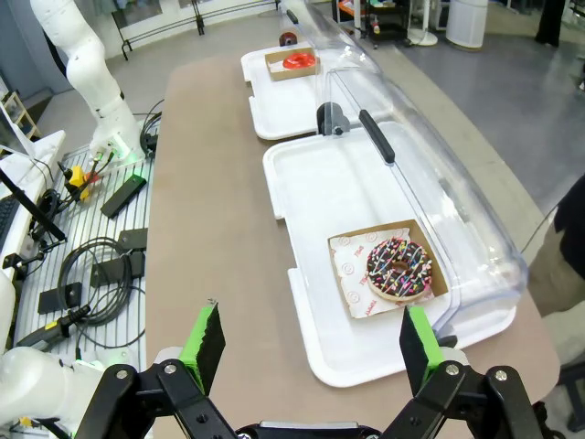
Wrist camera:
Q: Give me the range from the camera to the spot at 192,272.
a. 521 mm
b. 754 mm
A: a. 521 mm
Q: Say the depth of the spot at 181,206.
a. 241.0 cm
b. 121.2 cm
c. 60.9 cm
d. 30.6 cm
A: c. 60.9 cm
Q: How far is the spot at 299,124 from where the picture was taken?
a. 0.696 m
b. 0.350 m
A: a. 0.696 m
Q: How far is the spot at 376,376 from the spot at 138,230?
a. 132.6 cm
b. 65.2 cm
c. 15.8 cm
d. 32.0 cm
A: b. 65.2 cm
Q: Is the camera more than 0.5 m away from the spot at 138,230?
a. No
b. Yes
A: b. Yes
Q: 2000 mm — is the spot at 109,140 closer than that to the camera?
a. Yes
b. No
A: a. Yes
